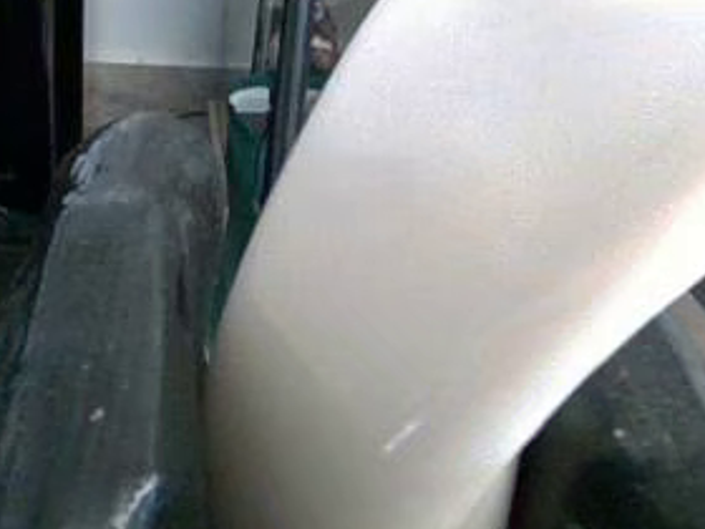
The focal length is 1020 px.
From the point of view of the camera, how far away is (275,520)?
2.61 inches

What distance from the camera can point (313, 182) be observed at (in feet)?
0.208

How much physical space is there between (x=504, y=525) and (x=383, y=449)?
0.038 feet

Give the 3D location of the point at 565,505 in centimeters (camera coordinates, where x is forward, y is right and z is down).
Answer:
(6.5, 1.3, 1.4)

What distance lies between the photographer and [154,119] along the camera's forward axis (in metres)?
0.090

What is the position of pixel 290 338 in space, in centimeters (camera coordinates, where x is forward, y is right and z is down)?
(6.3, -0.4, 0.5)

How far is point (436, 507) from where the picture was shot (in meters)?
0.064

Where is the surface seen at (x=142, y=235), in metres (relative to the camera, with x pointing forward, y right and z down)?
(0.068, -0.014, -0.002)

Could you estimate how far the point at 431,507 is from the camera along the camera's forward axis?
2.51 inches

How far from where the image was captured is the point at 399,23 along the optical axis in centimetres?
6.4

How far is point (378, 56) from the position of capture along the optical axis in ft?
0.209

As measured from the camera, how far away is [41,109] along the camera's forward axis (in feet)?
2.886

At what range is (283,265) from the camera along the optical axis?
6.4cm

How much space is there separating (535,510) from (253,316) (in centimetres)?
2.1
